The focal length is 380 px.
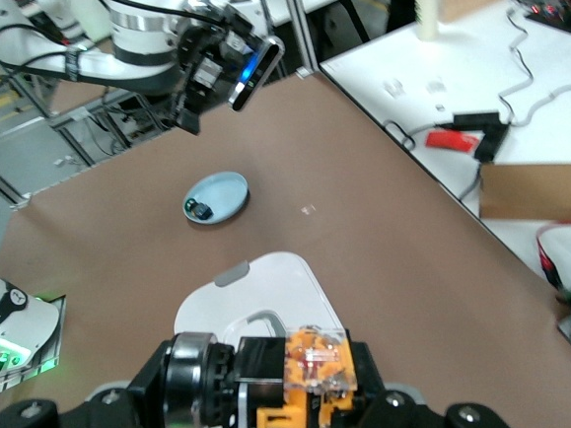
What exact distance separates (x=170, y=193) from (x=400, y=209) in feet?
2.20

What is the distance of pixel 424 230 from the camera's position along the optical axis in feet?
2.58

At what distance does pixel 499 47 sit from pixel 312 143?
0.68 metres

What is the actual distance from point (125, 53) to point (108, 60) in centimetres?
3.3

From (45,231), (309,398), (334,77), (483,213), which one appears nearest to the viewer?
(309,398)

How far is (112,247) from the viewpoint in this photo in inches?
41.13

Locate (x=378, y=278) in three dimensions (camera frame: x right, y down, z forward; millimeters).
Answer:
(181, 126, 741)

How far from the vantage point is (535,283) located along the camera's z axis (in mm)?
644

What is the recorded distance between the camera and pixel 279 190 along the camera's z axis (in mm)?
1005

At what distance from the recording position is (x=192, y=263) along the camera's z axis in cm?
91.5

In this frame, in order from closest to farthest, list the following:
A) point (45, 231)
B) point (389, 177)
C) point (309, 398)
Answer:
point (309, 398)
point (389, 177)
point (45, 231)

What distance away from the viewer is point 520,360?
56.8cm

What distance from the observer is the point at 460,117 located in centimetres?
97.4

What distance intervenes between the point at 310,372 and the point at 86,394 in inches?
31.80

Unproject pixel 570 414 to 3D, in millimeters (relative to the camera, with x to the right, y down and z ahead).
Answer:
(390, 275, 506)

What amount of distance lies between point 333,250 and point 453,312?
267 millimetres

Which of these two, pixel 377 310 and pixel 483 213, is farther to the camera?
pixel 483 213

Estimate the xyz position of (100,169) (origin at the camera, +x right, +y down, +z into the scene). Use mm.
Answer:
(-662, -160, 1371)

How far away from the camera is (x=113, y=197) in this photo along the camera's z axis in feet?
3.99

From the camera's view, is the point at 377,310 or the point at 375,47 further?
the point at 375,47

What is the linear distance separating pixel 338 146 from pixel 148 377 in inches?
38.88

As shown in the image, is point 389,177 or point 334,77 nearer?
point 389,177

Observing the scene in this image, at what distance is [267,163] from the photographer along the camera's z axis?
110.7 centimetres
